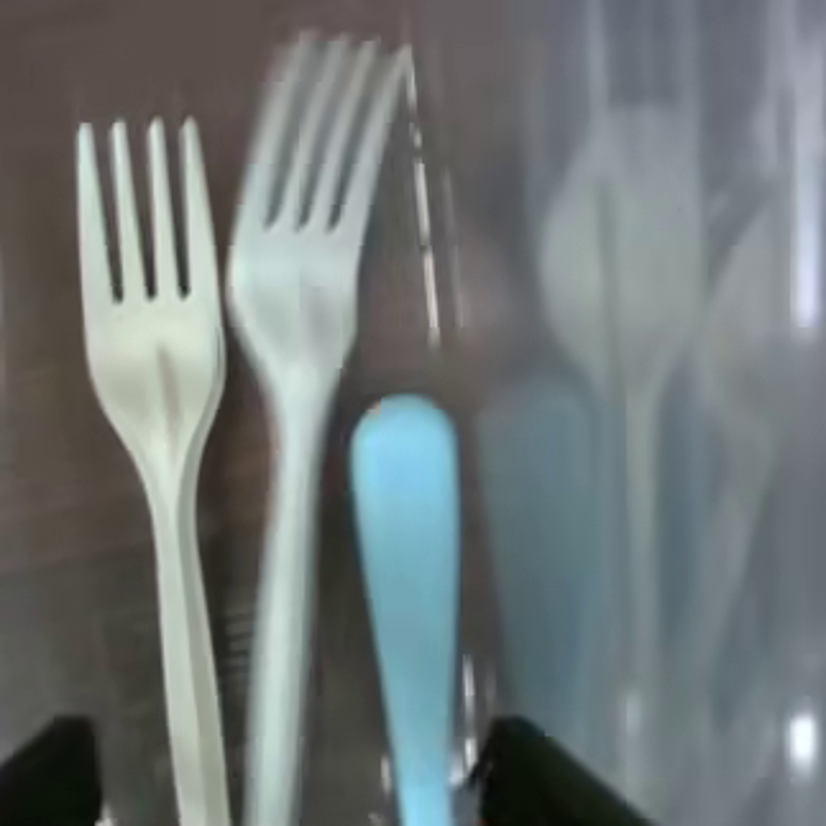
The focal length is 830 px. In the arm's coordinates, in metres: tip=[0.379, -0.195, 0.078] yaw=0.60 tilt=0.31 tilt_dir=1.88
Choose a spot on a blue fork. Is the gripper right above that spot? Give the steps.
Blue fork: at (405, 615)
Going straight down, the gripper lands at: (258, 555)
Error right in the picture ≈ 0.033 m
Error up in the picture ≈ -0.013 m
Picture right, in the arm's axes = (cos(yaw), sin(yaw)) = (cos(0.60), sin(0.60)) = (0.825, 0.565)
Picture up, in the arm's axes = (-sin(yaw), cos(yaw)) = (-0.565, 0.825)
Move = error right * picture right + error up * picture up = 0.033 * (0.825, 0.565) + (-0.013) * (-0.565, 0.825) = (0.035, 0.008) m
Target = tip + move = (0.379, -0.195) + (0.035, 0.008) = (0.414, -0.187) m
Length of the move = sqrt(0.035^2 + 0.008^2) = 0.036 m
Lined up (within 0.02 m)? 0.036 >= 0.02, so no
